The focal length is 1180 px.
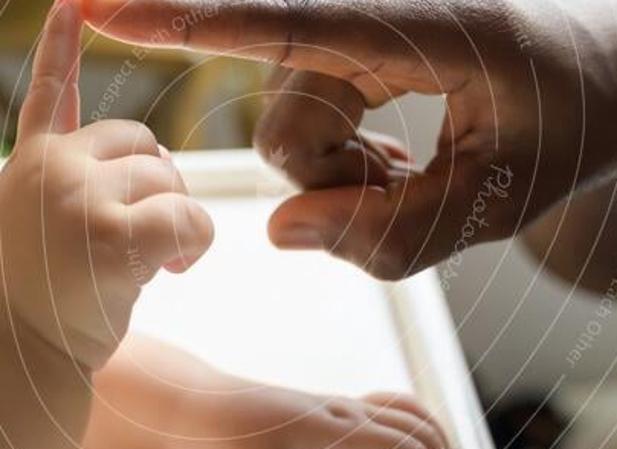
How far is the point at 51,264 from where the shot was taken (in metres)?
0.28

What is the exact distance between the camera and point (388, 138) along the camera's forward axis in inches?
12.6

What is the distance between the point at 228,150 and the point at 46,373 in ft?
0.31

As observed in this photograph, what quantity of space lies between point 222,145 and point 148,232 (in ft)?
0.21

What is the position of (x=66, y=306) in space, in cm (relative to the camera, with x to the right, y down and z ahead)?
(-6, 2, 29)

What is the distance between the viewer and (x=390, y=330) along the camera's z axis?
0.37 metres

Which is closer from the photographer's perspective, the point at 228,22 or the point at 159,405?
the point at 228,22

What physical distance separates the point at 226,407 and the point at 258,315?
39mm

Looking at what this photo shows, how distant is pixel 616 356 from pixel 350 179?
10 centimetres

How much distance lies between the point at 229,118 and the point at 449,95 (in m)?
0.07

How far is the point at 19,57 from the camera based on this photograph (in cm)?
32

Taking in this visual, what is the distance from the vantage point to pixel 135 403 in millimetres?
332

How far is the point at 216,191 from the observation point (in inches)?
13.9

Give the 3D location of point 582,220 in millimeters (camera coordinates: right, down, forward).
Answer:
(81, -1, 353)

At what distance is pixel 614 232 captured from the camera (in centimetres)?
36

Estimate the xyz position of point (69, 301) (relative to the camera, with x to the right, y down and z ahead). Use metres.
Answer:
(-0.06, 0.02, 0.29)

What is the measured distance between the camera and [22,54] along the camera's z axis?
1.05 feet

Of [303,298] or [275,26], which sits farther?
[303,298]

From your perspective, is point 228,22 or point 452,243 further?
point 452,243

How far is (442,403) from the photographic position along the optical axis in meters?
0.36
